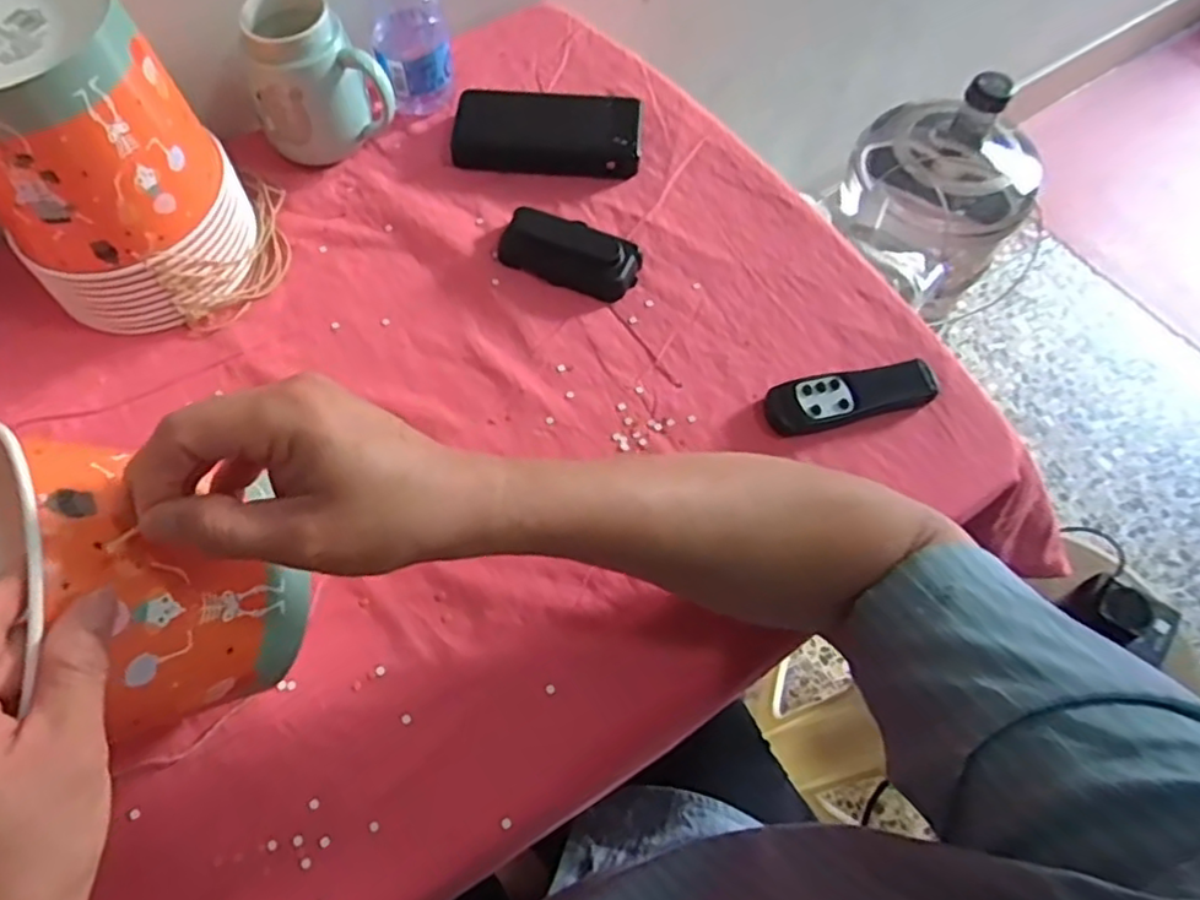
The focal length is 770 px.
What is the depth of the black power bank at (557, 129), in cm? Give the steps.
Edge pixels: (452, 130), (640, 140)
Real span across the view ≈ 15.7 cm
Span in the image = √((640 - 452)² + (140 - 130)²) = 188 px
Distance from the camera = focal length · real span / span in the image = 770 · 15.7 / 188 = 64.3 cm
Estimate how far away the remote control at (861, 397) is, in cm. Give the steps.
Edge pixels: (764, 417), (936, 376)
Real span across the view ≈ 12.1 cm
Span in the image = √((936 - 764)² + (417 - 376)²) = 177 px
Distance from the camera = focal length · real span / span in the image = 770 · 12.1 / 177 = 52.6 cm
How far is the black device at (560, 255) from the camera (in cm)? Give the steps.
Edge pixels: (504, 228), (636, 281)
Real span across the view ≈ 11.0 cm
Span in the image = √((636 - 504)² + (281 - 228)²) = 142 px
Distance from the camera = focal length · real span / span in the image = 770 · 11.0 / 142 = 59.6 cm
